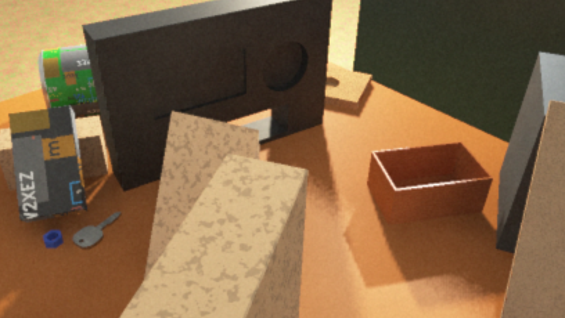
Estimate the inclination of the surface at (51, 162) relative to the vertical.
47 degrees.
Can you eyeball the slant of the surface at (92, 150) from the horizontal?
90 degrees.
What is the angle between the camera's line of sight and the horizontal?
37 degrees.
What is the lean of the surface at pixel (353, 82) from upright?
90 degrees.
